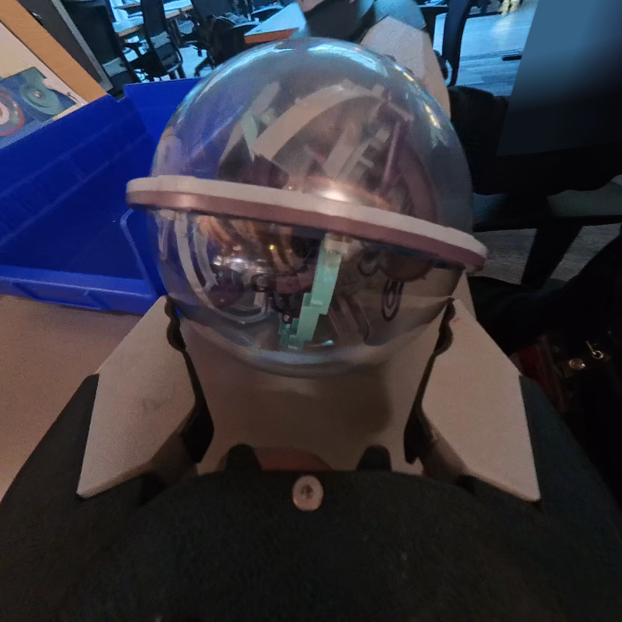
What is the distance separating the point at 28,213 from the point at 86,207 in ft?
0.18

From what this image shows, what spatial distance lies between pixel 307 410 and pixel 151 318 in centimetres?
11.0

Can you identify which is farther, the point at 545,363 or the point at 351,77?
the point at 545,363

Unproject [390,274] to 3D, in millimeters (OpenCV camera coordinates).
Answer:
(25, -11, 80)

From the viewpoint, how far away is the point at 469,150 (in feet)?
0.95

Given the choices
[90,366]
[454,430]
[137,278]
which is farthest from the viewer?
[137,278]

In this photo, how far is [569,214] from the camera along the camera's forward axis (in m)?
0.34

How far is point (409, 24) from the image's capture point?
0.15 metres

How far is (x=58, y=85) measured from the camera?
1.049ft

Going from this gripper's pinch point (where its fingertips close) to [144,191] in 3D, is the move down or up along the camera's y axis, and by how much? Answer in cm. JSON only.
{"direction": "up", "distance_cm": 1.9}

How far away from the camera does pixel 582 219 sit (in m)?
0.34

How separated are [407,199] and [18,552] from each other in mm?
116

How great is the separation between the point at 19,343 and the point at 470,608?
1.140ft

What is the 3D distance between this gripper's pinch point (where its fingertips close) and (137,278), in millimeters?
212

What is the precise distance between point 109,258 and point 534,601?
1.231 feet

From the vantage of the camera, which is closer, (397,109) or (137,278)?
(397,109)

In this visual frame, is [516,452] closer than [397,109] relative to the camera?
Yes

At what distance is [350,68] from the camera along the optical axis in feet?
0.27

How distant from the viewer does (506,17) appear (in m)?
3.98

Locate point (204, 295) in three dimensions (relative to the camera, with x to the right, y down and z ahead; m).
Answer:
(-0.037, -0.005, 0.092)

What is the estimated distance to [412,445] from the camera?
74 mm

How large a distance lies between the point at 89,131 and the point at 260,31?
157.2cm

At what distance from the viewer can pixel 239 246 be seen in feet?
0.26

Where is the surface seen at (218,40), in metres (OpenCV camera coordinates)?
(-0.559, -1.626, 1.571)

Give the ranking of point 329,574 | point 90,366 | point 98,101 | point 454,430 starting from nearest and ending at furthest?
1. point 329,574
2. point 454,430
3. point 90,366
4. point 98,101

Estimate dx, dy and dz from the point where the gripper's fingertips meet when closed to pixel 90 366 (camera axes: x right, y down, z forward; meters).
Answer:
(-0.178, 0.060, 0.059)

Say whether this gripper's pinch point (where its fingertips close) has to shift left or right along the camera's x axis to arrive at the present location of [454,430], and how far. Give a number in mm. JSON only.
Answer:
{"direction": "right", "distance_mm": 36}
